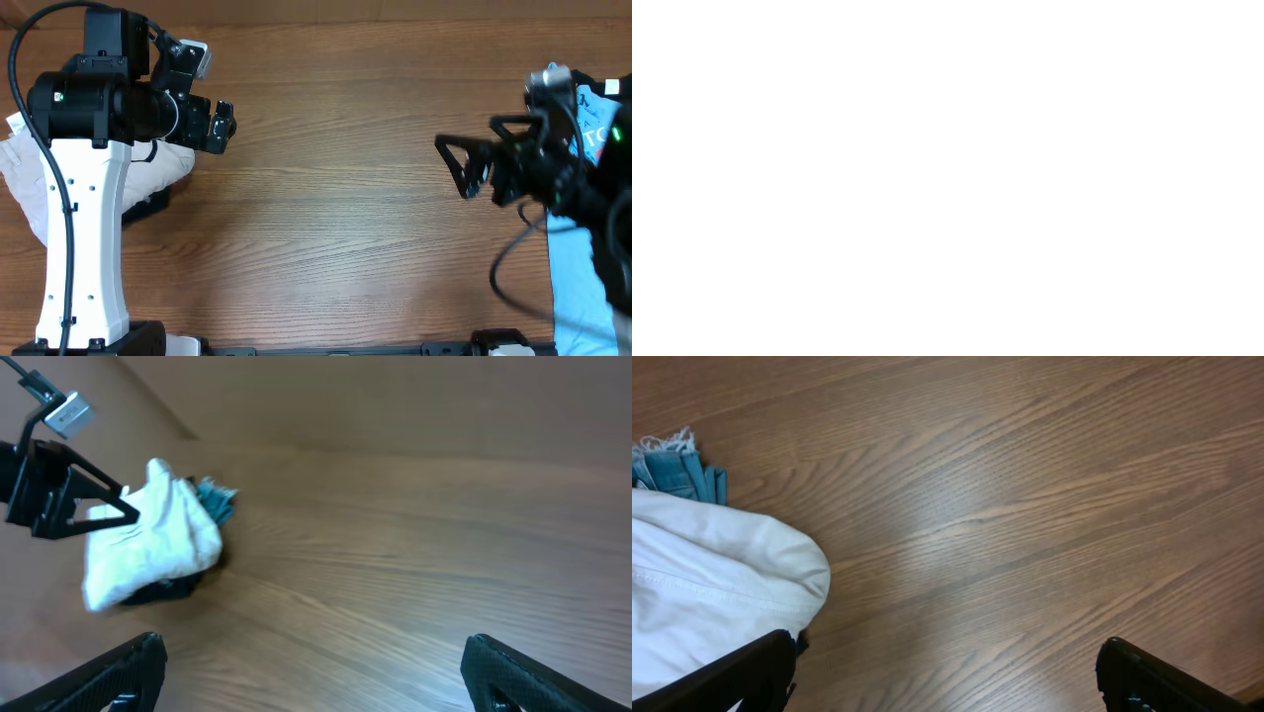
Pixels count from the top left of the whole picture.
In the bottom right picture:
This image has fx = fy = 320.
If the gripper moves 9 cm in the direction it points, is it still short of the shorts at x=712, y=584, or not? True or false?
true
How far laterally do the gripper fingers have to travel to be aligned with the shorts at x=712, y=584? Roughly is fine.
left 20 cm
